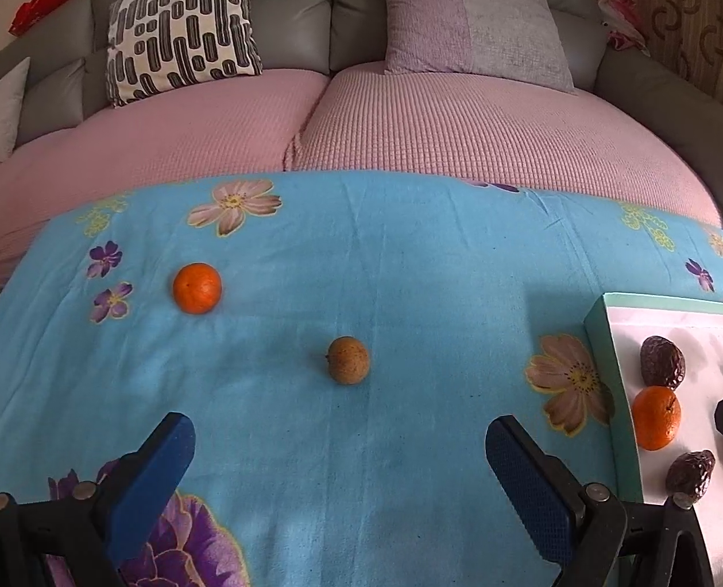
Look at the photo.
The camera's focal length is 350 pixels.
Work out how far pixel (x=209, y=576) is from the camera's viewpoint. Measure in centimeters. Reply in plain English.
Maybe 11.8 centimeters.
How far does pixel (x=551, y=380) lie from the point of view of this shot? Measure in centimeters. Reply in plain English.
Roughly 19.1 centimeters.
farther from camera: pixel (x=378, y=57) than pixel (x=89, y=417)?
Yes.
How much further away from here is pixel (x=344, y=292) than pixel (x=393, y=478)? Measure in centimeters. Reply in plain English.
By about 7.6 centimeters.
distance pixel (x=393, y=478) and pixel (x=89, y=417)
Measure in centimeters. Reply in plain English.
Around 19.3 centimeters.
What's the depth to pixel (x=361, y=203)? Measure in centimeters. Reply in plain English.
Estimated at 29.2 centimeters.
